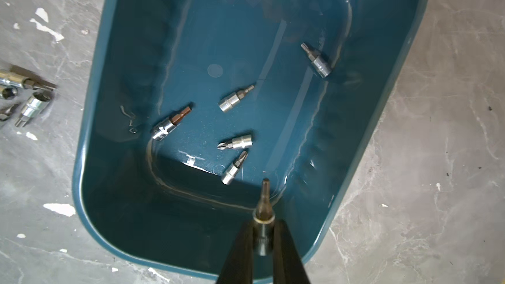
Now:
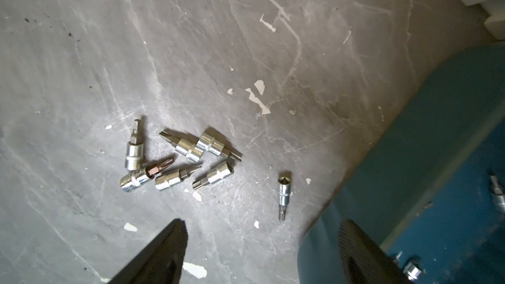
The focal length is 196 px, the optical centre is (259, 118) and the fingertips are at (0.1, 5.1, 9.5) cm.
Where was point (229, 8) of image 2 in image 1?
out of view
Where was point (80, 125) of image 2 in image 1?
out of view
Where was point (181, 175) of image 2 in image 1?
out of view
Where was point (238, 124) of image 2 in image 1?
[38, 56]
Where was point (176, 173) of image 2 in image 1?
out of view
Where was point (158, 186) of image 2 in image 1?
out of view
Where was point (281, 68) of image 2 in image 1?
out of view
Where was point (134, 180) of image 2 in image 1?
out of view
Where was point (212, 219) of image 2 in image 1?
[55, 155]
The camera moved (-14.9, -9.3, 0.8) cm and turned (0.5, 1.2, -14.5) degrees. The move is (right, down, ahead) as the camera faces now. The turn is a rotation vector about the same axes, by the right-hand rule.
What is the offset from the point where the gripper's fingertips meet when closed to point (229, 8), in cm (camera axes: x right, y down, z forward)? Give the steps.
In image 1: out of view, so can't triangulate
Depth by eye ~ 13.0 cm
Right of the camera ~ -2.0 cm
Down from the camera ~ -6.8 cm
From the fingertips = (right, down, depth) - fingertips = (-2.0, -6.8, 13.0) - (0.1, 5.1, 9.5) = (-2.1, -11.9, 3.5) cm
Is that point where the fingertips would close? no
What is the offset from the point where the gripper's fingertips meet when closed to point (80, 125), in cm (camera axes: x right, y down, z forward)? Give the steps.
In image 1: out of view, so can't triangulate
Depth by eye ~ 13.9 cm
Right of the camera = (x - centre x) * depth / focal length = (80 - 259) * 13.9 / 196 = -12.7 cm
Down from the camera = (y - centre y) * depth / focal length = (125 - 118) * 13.9 / 196 = 0.5 cm
From the fingertips = (right, down, depth) - fingertips = (-12.7, 0.5, 13.9) - (0.1, 5.1, 9.5) = (-12.8, -4.6, 4.4) cm
Is that point where the fingertips would close? no
